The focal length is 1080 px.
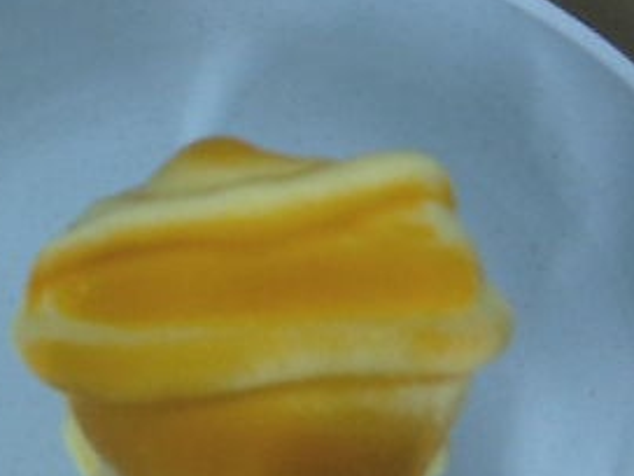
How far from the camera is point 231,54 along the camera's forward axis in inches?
7.46

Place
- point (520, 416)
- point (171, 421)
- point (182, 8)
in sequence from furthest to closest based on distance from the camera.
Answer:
1. point (520, 416)
2. point (182, 8)
3. point (171, 421)

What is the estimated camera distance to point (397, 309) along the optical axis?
0.13 meters

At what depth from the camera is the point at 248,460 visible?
12.8 cm

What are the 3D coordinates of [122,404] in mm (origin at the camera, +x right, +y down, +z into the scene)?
(-23, 20, 128)

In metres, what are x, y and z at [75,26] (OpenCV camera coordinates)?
(-0.041, -0.036, 0.182)

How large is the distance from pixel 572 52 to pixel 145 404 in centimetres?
9.6

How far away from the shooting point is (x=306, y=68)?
193 mm

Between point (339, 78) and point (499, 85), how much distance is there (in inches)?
1.08

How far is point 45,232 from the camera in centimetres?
19.5

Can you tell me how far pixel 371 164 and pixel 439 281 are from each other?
0.055ft

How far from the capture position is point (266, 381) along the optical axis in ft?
0.42

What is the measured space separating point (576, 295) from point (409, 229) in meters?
0.08

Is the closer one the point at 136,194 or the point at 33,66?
the point at 136,194

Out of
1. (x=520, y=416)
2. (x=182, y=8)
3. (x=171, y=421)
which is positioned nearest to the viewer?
(x=171, y=421)

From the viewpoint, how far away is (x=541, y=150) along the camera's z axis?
195 millimetres

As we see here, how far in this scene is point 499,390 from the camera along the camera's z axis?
0.21 m

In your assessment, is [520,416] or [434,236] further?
[520,416]

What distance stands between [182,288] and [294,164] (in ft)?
0.07

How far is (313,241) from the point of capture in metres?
0.14

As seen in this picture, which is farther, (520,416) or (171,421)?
(520,416)

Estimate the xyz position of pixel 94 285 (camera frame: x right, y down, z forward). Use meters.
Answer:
(-0.027, 0.006, 0.131)

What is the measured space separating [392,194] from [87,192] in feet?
0.24
